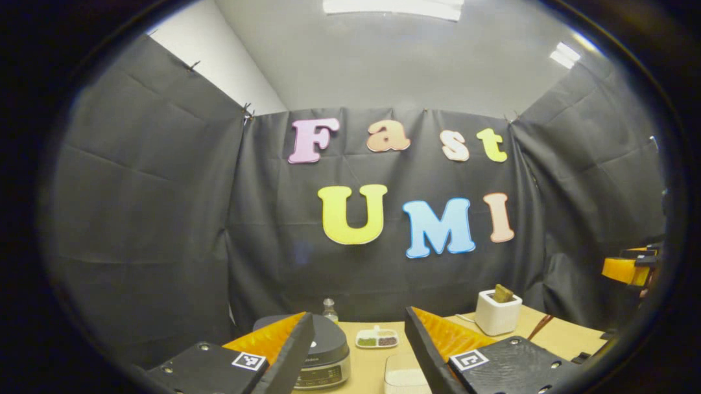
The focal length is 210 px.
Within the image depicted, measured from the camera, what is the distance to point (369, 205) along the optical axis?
104.8 centimetres

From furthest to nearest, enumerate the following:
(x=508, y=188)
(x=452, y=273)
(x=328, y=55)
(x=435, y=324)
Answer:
(x=328, y=55) → (x=508, y=188) → (x=452, y=273) → (x=435, y=324)

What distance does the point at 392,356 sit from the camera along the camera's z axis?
47.7 cm

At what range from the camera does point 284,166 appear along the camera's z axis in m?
1.189

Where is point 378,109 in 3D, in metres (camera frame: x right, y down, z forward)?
(0.190, -0.704, 1.341)

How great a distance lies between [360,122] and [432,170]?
1.930 feet

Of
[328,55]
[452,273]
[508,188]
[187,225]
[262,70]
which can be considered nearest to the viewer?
[187,225]

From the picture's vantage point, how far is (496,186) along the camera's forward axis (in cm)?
102.9

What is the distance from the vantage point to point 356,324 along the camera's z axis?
0.754 metres

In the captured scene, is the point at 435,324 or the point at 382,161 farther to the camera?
the point at 382,161

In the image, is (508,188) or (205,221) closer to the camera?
(205,221)

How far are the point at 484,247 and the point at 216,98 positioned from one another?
6.258ft

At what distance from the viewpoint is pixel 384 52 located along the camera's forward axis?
197.5 centimetres

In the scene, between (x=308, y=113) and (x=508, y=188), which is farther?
(x=308, y=113)

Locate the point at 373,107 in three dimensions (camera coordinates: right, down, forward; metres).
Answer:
(0.156, -0.732, 1.362)

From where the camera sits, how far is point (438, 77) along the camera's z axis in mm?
2193

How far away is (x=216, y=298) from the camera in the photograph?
80.9 centimetres

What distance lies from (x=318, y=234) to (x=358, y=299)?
42.1 centimetres

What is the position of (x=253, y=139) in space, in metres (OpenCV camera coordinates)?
(-0.670, -0.462, 1.278)

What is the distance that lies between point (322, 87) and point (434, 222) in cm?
286.6

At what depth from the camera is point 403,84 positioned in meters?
2.484

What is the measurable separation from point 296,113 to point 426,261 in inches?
54.16

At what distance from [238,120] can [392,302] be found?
162.9 cm
